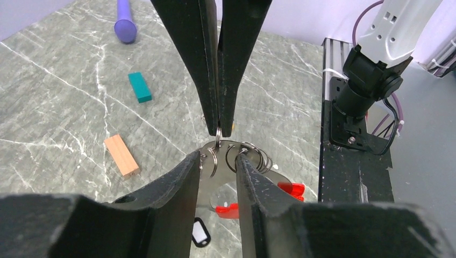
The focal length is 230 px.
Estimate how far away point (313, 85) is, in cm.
52.9
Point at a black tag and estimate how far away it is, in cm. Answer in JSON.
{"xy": [200, 235], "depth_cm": 30.5}
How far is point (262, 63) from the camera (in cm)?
56.0
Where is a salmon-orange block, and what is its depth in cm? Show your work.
Position in the image: (122, 156)
Edge pixels: (114, 160), (129, 151)
Size in the image = √((129 - 114)² + (160 - 151)²) = 17 px
Actual size ≈ 2.5 cm
Depth = focal length · actual size / size in the image = 230 · 2.5 / 17 = 33.8 cm
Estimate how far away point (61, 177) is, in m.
0.333
